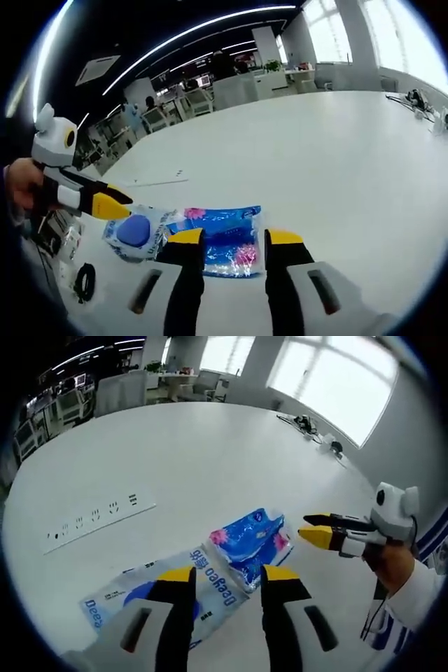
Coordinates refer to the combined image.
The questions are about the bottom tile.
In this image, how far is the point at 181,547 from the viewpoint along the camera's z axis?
8.21 inches

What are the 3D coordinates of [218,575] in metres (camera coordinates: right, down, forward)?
(-0.013, 0.095, 0.176)

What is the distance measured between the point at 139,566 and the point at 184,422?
1.607 feet

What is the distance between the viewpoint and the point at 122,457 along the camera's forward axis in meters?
0.283

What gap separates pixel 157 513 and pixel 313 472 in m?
0.542

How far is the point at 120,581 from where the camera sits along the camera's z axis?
0.134 meters

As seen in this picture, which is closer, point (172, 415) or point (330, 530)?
point (330, 530)

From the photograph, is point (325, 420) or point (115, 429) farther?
point (325, 420)

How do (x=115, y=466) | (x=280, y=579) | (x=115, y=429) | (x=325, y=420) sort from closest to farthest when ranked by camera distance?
(x=280, y=579)
(x=115, y=466)
(x=115, y=429)
(x=325, y=420)

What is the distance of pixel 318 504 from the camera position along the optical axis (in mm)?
381

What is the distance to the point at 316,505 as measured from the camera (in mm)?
371

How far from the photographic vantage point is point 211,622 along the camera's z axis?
14.1cm

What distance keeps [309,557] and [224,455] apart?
328 mm

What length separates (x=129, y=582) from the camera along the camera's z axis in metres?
0.139

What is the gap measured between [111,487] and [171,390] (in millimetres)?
3596

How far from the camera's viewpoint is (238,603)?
16.1cm

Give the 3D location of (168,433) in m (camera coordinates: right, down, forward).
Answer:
(-0.184, -0.216, 0.396)
